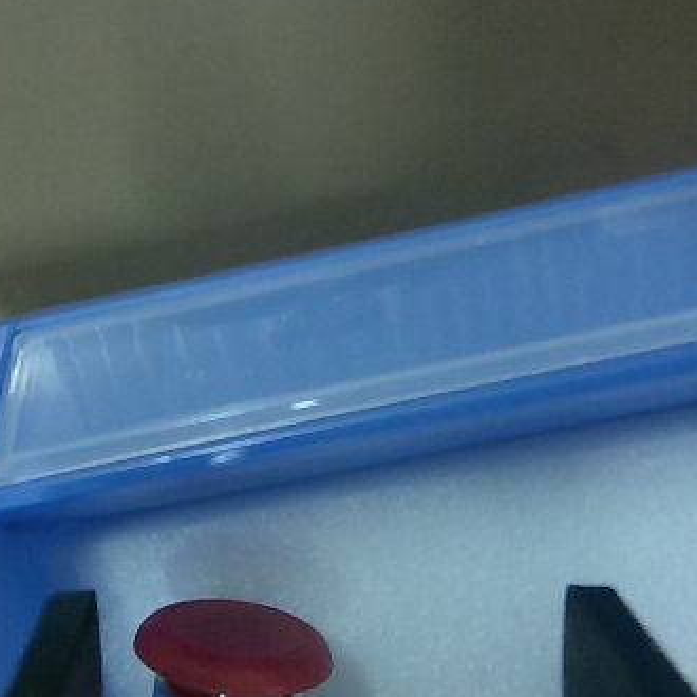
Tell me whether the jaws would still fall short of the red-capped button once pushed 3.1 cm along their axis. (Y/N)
N
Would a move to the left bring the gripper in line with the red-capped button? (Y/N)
Y
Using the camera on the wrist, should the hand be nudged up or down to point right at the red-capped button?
Should be down.
